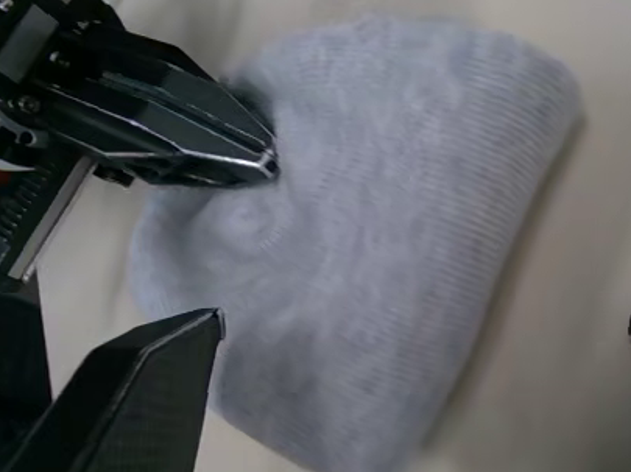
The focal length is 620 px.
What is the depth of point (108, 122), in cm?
15.1
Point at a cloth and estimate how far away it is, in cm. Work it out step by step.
Pixel: (351, 268)
Endpoints: (240, 428), (426, 20)
Size in pixels = sqrt((426 - 240)^2 + (428 - 20)^2) = 448 px
Physical size ≈ 8.6 cm
Depth = focal length * physical size / size in pixels = 620 * 8.6 / 448 = 11.9 cm
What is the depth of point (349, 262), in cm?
11.2
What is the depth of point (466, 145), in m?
0.103
